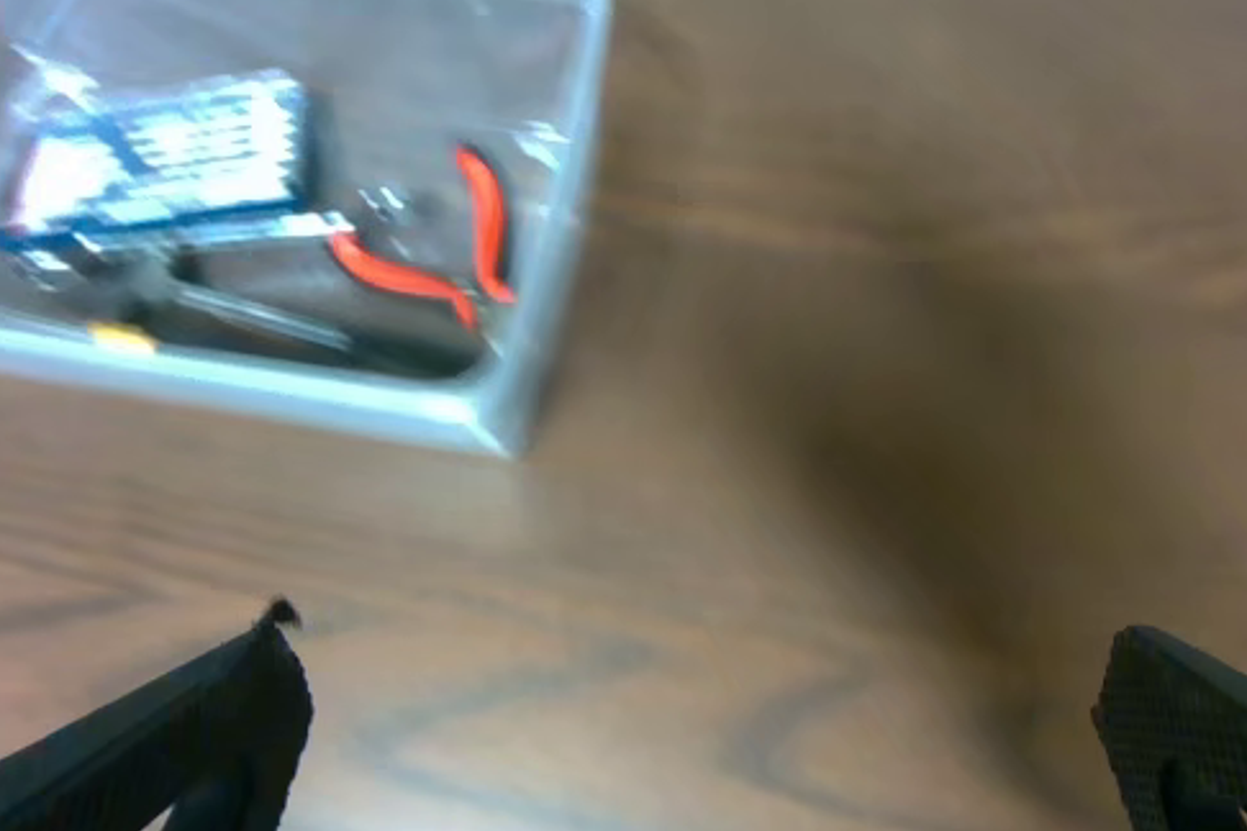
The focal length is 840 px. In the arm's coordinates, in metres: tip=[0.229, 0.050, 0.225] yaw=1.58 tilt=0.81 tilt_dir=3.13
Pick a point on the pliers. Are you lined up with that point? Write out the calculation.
Pliers: at (386, 275)
Going straight down, the gripper lands at: (683, 714)
Error right in the picture ≈ -0.130 m
Error up in the picture ≈ 0.173 m
Picture right, in the arm's axes = (cos(yaw), sin(yaw)) = (cos(1.58), sin(1.58)) = (-0.009, 1.000)
Picture up, in the arm's axes = (-sin(yaw), cos(yaw)) = (-1.000, -0.009)
Move = error right * picture right + error up * picture up = -0.130 * (-0.009, 1.000) + 0.173 * (-1.000, -0.009) = (-0.172, -0.132) m
New position = tip + move = (0.229, 0.050) + (-0.172, -0.132) = (0.057, -0.082) m
Distance to move = sqrt((-0.172)^2 + (-0.132)^2) = 0.217 m
Lined up (within 0.02 m)? 0.217 >= 0.02, so no
